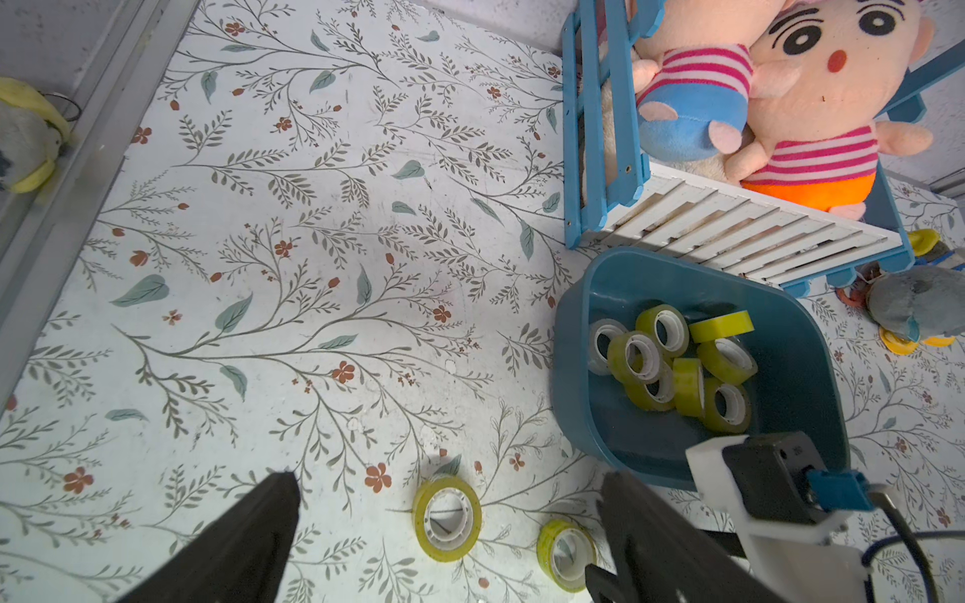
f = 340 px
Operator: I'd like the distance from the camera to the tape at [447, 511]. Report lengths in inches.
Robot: 9.8in
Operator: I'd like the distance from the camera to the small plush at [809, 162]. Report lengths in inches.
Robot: 12.0in
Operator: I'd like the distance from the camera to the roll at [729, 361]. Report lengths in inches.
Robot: 12.9in
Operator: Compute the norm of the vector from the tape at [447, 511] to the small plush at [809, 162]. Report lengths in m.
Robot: 0.421m
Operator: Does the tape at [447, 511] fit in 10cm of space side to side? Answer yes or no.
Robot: yes
